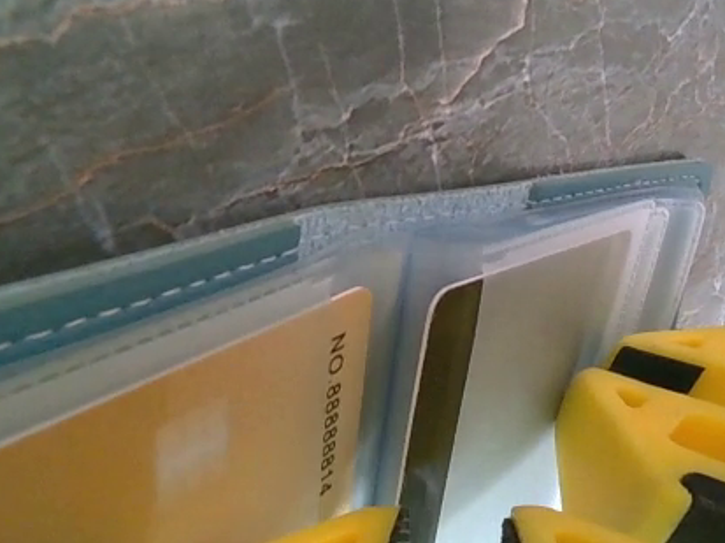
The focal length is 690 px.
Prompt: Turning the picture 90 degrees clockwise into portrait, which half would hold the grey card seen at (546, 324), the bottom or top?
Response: bottom

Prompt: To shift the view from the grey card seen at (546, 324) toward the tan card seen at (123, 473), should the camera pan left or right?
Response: left

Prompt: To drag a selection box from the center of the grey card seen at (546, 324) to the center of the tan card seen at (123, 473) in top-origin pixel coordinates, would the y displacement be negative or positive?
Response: positive

